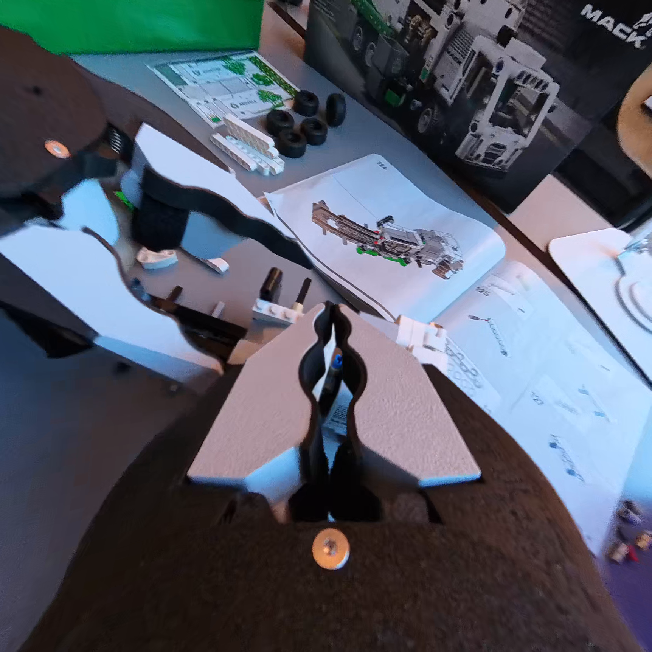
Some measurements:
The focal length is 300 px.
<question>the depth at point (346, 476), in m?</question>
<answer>Around 0.183m.</answer>
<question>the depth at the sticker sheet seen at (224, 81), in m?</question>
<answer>Around 0.375m.</answer>
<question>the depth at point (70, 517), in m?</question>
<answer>Around 0.156m.</answer>
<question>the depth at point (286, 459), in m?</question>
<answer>Around 0.067m.</answer>
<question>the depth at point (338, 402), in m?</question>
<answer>Around 0.149m.</answer>
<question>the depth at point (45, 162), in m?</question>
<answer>Around 0.114m.</answer>
